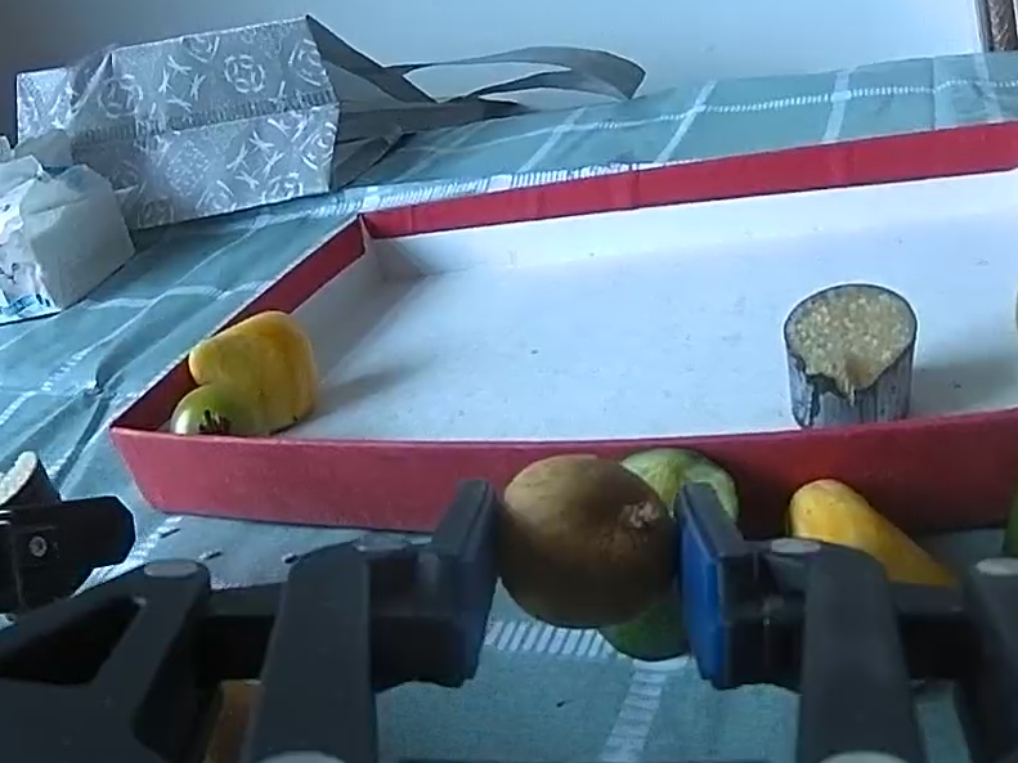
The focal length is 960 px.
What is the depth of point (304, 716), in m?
0.063
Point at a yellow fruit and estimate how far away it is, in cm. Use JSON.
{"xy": [828, 510], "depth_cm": 18.3}
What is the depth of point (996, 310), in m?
0.289
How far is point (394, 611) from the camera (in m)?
0.089
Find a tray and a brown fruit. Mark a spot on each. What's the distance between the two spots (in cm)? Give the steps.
Tray: at (485, 336), depth ≈ 36.3 cm
Brown fruit: at (586, 539), depth ≈ 12.2 cm
Offset across the image ≈ 3.8 cm
Depth offset = 36.3 − 12.2 = 24.1 cm
Distance = √(offset across the image² + depth offset²) = √(3.8² + 24.1²) = 24.4 cm
